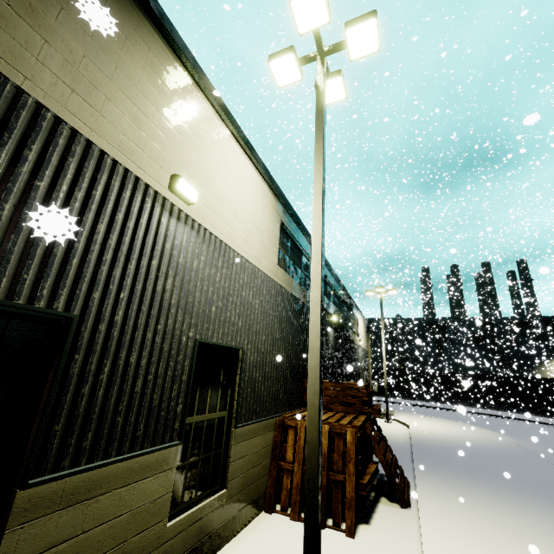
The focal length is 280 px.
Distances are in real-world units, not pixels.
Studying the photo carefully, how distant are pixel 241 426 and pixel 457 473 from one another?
8.10 m

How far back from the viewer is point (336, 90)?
7.03 metres

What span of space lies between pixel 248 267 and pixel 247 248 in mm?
443

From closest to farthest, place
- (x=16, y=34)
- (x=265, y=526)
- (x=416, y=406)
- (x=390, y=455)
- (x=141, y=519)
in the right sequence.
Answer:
(x=16, y=34) → (x=141, y=519) → (x=265, y=526) → (x=390, y=455) → (x=416, y=406)

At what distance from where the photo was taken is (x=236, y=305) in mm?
5824

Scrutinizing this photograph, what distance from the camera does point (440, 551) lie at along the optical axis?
15.6 ft

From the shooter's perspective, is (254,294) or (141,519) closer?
(141,519)

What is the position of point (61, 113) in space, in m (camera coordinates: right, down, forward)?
(-2.29, -1.73, 2.94)

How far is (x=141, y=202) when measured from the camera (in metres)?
3.80

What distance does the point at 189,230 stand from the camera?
464cm

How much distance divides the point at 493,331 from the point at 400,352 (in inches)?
679

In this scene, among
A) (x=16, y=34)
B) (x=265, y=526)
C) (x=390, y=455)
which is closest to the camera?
(x=16, y=34)

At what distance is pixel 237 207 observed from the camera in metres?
6.14

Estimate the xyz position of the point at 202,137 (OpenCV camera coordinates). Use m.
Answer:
(-1.38, -2.61, 5.17)

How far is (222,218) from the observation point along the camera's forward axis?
558 cm

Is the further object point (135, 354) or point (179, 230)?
point (179, 230)

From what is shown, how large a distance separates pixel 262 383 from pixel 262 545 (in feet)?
9.22

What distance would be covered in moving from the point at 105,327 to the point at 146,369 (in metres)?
0.84

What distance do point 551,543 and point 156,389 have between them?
7891 mm

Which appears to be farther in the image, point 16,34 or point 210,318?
point 210,318

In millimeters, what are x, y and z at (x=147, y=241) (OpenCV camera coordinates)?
(-1796, -486, 3844)

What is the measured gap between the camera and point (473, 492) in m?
7.52

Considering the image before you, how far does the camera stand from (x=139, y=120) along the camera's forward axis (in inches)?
152
